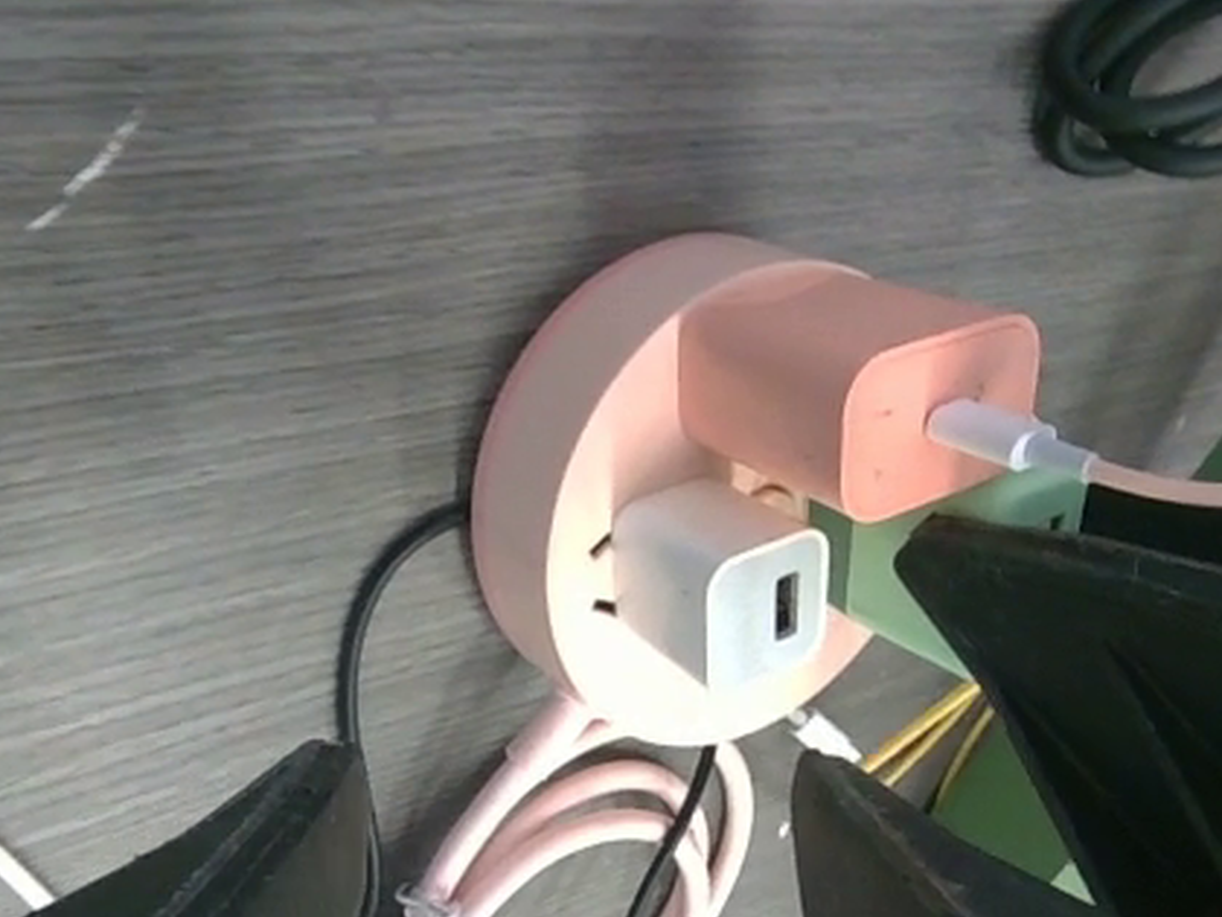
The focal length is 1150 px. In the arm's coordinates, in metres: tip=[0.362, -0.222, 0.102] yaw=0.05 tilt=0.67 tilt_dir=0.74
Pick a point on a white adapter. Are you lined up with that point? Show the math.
White adapter: at (720, 572)
Going straight down, the gripper lands at: (341, 541)
Error right in the image ~ 0.040 m
Error up in the image ~ 0.008 m (measured in the arm's xy plane; from this camera angle, the point appears below the landing spot)
Image right, in the arm's axes = (cos(yaw), sin(yaw)) = (cos(0.05), sin(0.05)) = (0.999, 0.050)
Image up, in the arm's axes = (-sin(yaw), cos(yaw)) = (-0.050, 0.999)
Move = error right * image right + error up * image up = 0.040 * (0.999, 0.050) + 0.008 * (-0.050, 0.999) = (0.040, 0.010) m
New position = tip + move = (0.362, -0.222) + (0.040, 0.010) = (0.402, -0.212) m
Distance to move = sqrt(0.040**2 + 0.010**2) = 0.041 m
Lined up (within 0.02 m)? 0.041 >= 0.02, so no
